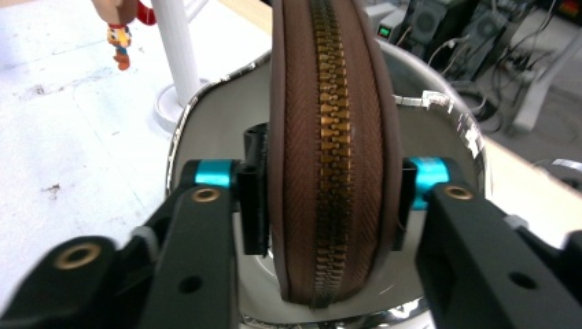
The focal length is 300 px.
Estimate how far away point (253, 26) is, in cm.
36.3
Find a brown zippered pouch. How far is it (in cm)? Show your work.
Position in the image: (332, 150)
Edge pixels: (268, 154), (400, 154)
Span in the image = 400 - 268 = 132 px
Actual span ≈ 3.3 cm
Depth = focal length × actual span / span in the image = 300 × 3.3 / 132 = 7.5 cm
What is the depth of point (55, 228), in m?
0.18
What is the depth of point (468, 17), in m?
1.33
